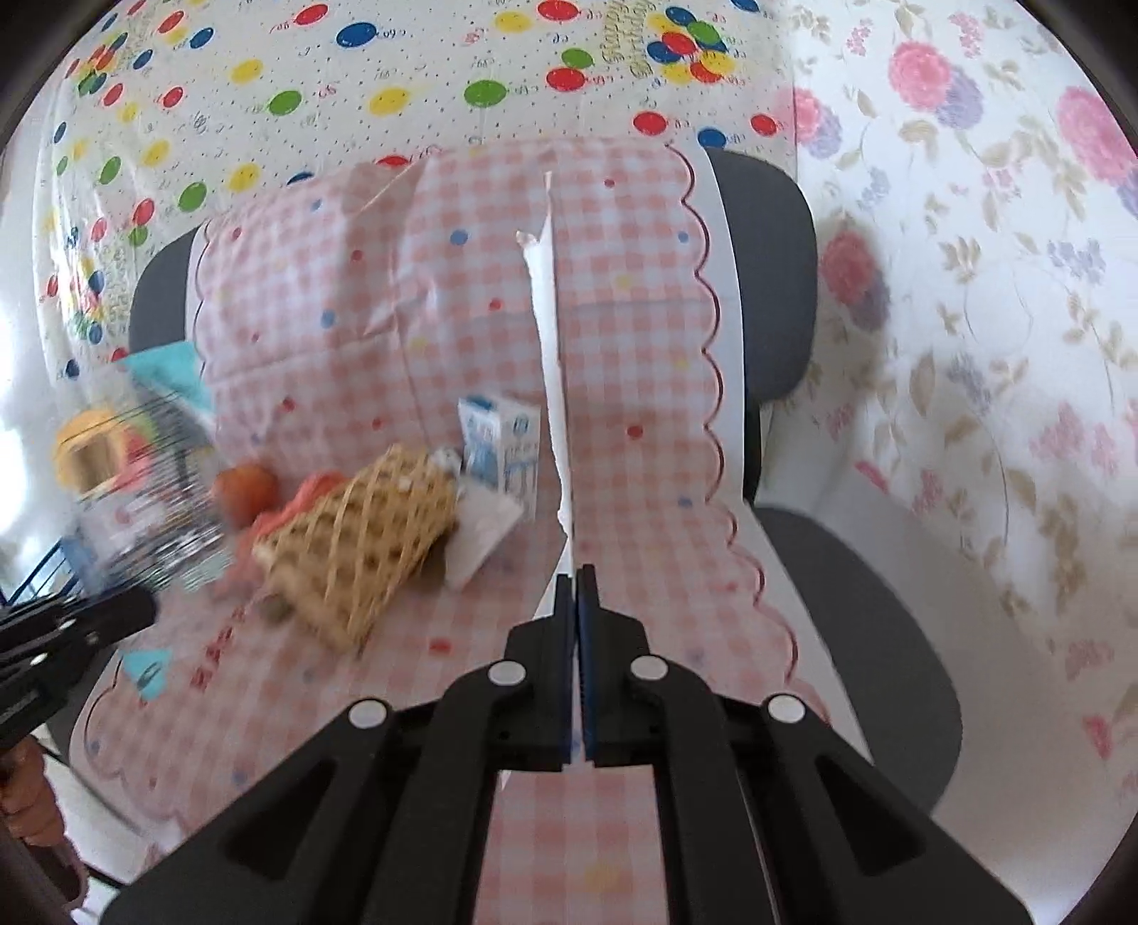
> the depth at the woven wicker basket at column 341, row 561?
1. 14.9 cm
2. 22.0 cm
2.
